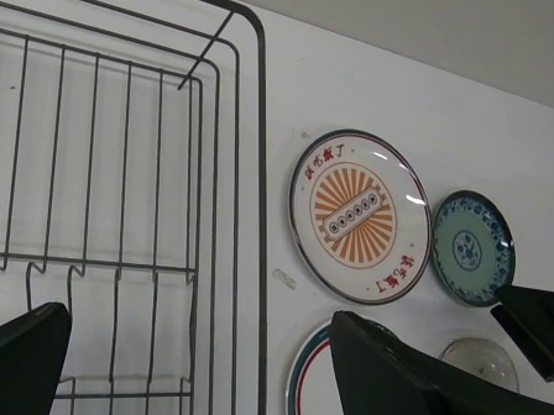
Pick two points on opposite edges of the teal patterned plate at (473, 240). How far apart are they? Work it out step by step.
Actual size ≈ 15.0 cm
Edges: (474, 192), (474, 305)
Size in the image = 305 - 192 = 113 px
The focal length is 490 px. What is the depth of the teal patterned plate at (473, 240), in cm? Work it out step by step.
Depth = focal length · actual size / size in the image = 490 · 15.0 / 113 = 65.0 cm
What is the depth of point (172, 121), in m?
0.483
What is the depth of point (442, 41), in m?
0.601
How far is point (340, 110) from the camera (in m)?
0.576
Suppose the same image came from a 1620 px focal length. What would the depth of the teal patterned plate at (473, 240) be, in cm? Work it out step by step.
Depth = focal length · actual size / size in the image = 1620 · 15.0 / 113 = 215.0 cm
